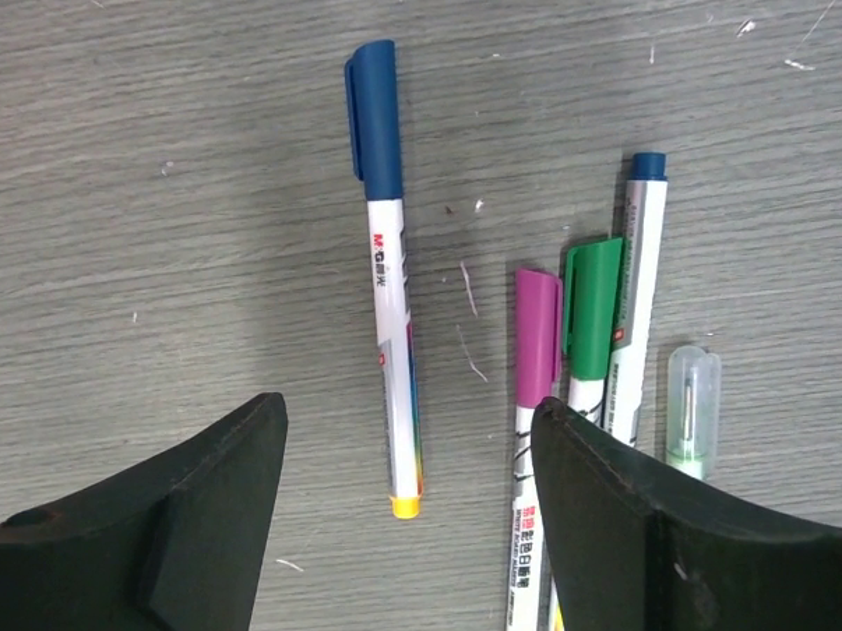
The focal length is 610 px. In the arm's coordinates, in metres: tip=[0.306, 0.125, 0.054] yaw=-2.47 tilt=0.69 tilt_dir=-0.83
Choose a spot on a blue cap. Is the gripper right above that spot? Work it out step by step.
Blue cap: pixel (372, 84)
Spot straight below the gripper: (411, 378)
Offset right in the image ≈ -0.010 m
Offset up in the image ≈ 0.082 m
Image right, in the arm's axes = (cos(yaw), sin(yaw)) = (cos(-2.47), sin(-2.47)) = (-0.783, -0.622)
Image up, in the arm's axes = (-sin(yaw), cos(yaw)) = (0.622, -0.783)
Move = offset right × image right + offset up × image up = -0.010 × (-0.783, -0.622) + 0.082 × (0.622, -0.783) = (0.059, -0.058) m
Goal = tip + move = (0.306, 0.125) + (0.059, -0.058) = (0.365, 0.067) m
Length of the move = √(0.059² + (-0.058)²) = 0.083 m
Lined up (within 0.02 m)? 0.083 ≥ 0.02, so no
